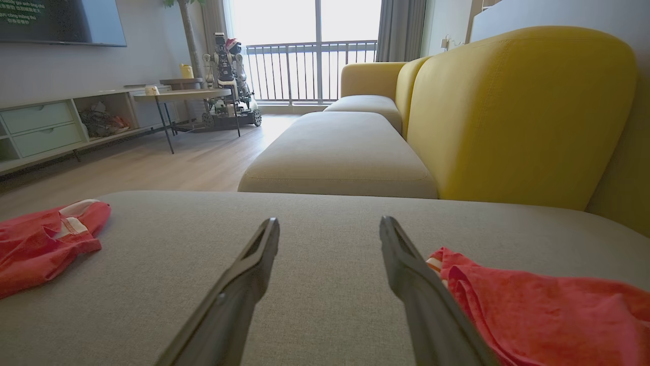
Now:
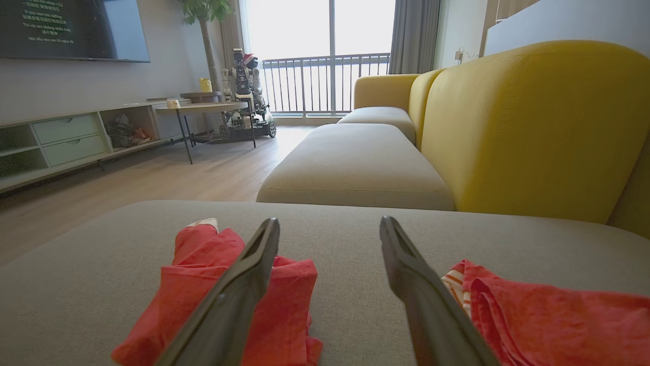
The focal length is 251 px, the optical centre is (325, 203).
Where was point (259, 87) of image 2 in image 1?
[243, 74]
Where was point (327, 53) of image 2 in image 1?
[313, 38]
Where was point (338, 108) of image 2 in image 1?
[325, 96]
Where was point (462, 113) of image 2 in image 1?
[447, 100]
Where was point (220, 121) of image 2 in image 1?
[202, 109]
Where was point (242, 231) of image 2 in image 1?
[218, 221]
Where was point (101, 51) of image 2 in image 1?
[73, 33]
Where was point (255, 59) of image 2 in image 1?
[238, 44]
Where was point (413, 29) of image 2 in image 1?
[400, 16]
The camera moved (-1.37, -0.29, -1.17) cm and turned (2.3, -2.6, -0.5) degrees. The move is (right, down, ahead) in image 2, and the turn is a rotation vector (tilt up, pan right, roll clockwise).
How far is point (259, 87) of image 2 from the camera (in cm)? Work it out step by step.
Match in image 1: (243, 74)
Lens distortion: small
With the camera's turn undone = (243, 74) rotated by (-2.3, 2.6, 0.5) degrees = (258, 87)
Parallax in x = 258 - 259 = -1 px, too small to triangulate
Depth ≈ 297.3 cm
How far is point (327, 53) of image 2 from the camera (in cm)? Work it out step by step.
Match in image 1: (313, 38)
Lens distortion: small
With the camera's turn undone = (313, 38) rotated by (-2.3, 2.6, 0.5) degrees = (326, 52)
Parallax in x = 326 - 327 = -1 px, too small to triangulate
Depth ≈ 372.7 cm
